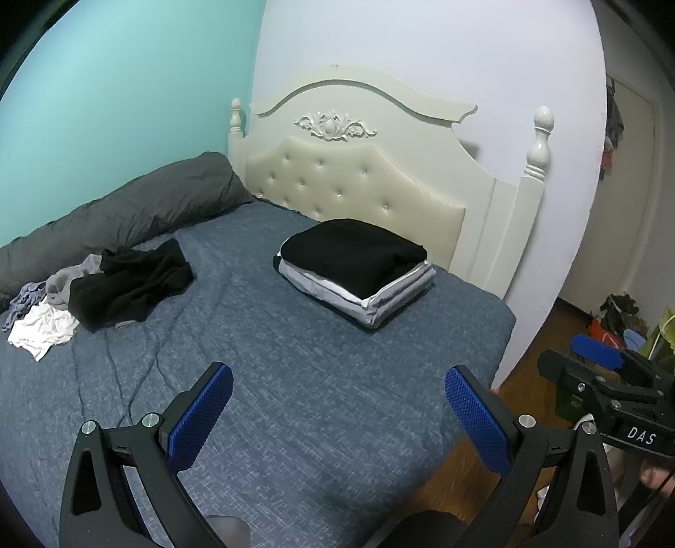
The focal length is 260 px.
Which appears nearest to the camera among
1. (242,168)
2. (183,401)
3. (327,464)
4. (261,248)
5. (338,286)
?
(183,401)

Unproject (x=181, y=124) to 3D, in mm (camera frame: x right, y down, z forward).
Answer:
(-811, -820, 955)

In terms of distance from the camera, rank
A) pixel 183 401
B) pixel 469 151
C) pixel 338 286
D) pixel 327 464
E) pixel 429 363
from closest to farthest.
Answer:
pixel 183 401 < pixel 327 464 < pixel 429 363 < pixel 338 286 < pixel 469 151

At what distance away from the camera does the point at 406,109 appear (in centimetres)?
62.5

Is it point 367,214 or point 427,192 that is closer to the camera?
point 427,192

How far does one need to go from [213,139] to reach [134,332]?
3.809 ft

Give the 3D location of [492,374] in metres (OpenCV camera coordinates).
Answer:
(0.334, 0.197, 0.466)

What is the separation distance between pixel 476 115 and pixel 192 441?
88.8cm

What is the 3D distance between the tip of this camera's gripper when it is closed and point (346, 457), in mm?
284

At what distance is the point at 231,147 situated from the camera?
122.6cm

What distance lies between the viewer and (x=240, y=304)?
1.989ft

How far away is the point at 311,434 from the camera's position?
1.133ft

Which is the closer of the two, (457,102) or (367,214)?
(457,102)

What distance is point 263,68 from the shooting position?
1.010 metres

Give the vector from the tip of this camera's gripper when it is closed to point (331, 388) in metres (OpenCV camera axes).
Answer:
(-0.013, 0.148, 0.294)

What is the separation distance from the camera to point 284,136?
0.967 m

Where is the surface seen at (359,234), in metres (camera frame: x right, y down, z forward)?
(0.049, -0.124, 0.628)

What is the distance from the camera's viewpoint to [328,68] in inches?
27.19

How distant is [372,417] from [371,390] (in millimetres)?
54

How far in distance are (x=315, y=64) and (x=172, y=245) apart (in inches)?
37.88

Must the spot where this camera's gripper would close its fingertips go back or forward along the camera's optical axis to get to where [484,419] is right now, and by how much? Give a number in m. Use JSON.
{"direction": "back", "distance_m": 0.056}

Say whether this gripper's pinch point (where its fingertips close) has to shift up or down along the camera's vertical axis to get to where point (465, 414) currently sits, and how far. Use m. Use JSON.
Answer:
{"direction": "down", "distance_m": 0.020}

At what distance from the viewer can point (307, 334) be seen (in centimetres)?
53.8

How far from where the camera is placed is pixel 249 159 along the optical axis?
3.787ft

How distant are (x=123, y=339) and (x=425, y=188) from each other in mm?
904

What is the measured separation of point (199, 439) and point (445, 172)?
77.5 centimetres

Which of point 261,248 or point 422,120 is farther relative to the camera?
point 261,248
